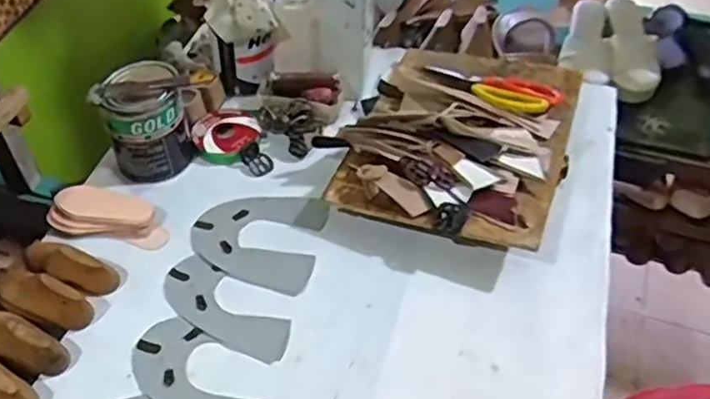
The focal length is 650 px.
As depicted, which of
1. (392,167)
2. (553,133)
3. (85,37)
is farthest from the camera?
(85,37)

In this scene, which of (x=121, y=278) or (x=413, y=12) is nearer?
(x=121, y=278)

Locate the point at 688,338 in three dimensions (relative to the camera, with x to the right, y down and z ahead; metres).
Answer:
(0.813, 0.348, 1.712)

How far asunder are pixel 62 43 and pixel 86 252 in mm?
1034

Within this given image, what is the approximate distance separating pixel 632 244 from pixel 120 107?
116.9cm

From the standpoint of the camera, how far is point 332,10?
91.6cm

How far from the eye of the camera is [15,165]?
40.41 inches

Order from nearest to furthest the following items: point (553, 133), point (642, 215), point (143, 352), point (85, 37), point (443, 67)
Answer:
point (143, 352)
point (553, 133)
point (443, 67)
point (642, 215)
point (85, 37)

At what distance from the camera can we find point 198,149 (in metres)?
0.924

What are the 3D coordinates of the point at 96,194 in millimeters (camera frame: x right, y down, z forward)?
(-350, -8, 838)

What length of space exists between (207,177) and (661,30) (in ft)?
3.150

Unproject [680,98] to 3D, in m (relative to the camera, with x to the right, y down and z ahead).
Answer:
(0.564, -0.174, 1.247)

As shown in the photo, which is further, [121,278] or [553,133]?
[553,133]

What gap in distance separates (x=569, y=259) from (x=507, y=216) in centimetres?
11.7

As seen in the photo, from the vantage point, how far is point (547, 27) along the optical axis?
132.7 centimetres

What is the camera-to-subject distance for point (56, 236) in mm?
806

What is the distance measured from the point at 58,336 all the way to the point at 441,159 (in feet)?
1.662

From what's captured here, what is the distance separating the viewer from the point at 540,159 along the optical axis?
83.9cm

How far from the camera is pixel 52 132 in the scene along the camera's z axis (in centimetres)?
147.7

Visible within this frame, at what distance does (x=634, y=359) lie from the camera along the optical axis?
1728 mm

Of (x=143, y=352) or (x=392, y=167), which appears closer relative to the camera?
(x=143, y=352)

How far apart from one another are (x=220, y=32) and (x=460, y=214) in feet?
1.421

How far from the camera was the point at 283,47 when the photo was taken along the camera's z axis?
96.6 cm
